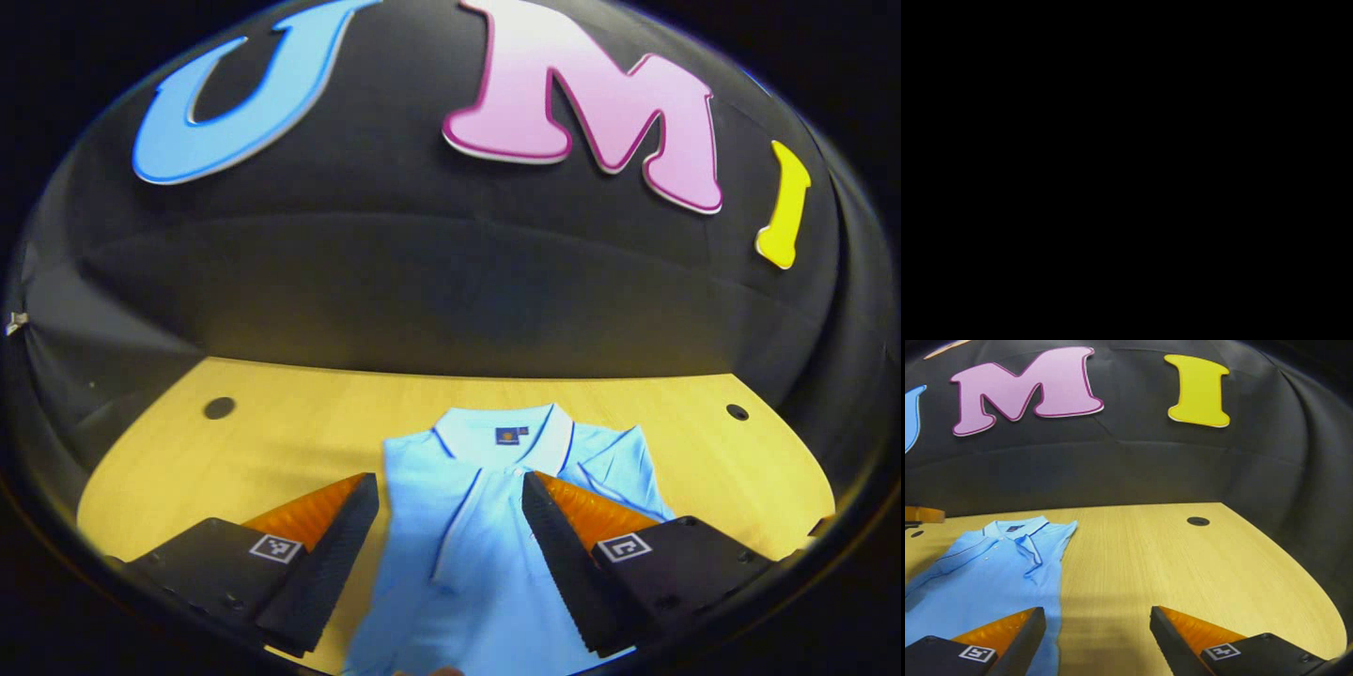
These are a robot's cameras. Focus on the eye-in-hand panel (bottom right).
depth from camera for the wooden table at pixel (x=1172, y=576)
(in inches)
approximately 11 in
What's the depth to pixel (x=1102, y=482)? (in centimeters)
approximately 55 cm
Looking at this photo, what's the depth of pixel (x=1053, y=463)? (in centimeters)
approximately 49 cm
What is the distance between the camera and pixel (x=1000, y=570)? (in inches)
approximately 11 in
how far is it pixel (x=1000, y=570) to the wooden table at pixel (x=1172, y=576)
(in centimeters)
approximately 30 cm
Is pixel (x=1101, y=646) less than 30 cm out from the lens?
yes
